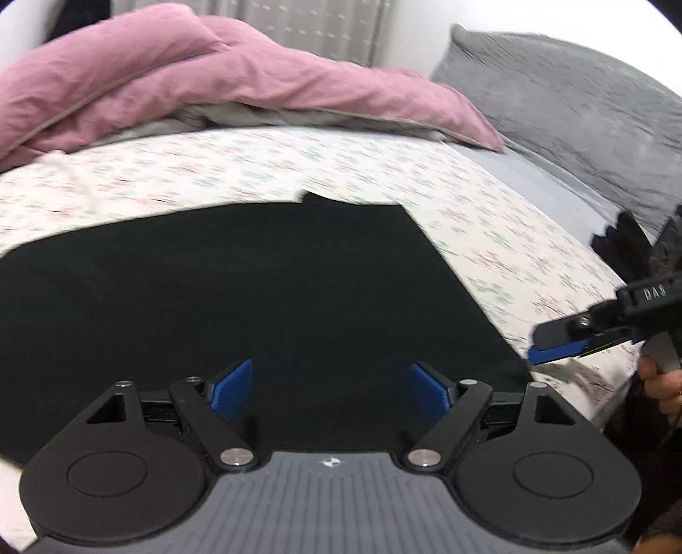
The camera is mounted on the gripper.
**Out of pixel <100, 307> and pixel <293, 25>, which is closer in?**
pixel <100, 307>

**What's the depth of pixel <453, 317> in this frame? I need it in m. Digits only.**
0.257

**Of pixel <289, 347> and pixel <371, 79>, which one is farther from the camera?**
pixel <371, 79>

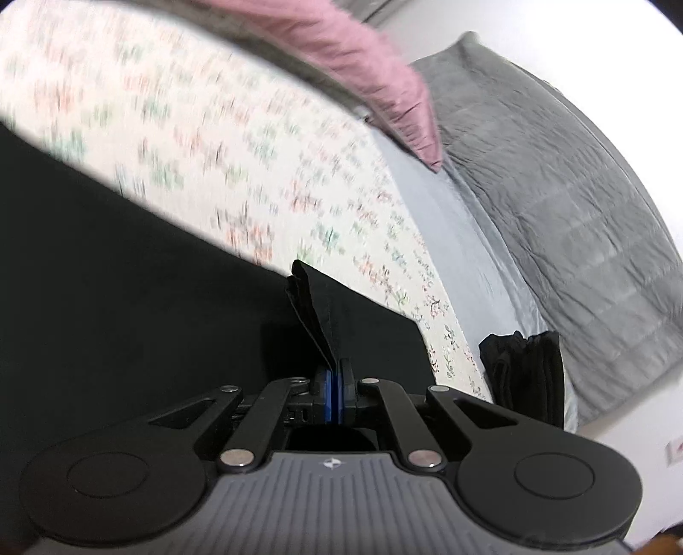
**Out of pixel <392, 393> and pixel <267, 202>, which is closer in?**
pixel <392, 393>

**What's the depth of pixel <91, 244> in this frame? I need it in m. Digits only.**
0.135

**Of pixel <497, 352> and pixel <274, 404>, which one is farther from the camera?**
pixel <497, 352>

